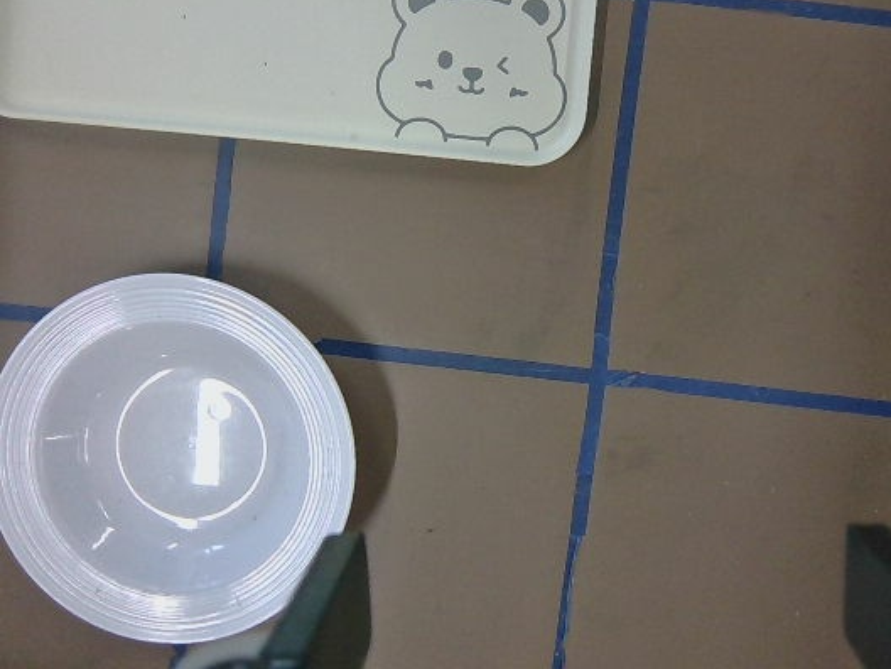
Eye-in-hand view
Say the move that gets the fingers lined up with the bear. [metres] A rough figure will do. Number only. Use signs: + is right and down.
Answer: [-0.06, -0.14]
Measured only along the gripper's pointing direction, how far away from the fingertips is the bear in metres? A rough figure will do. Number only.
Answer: 0.34
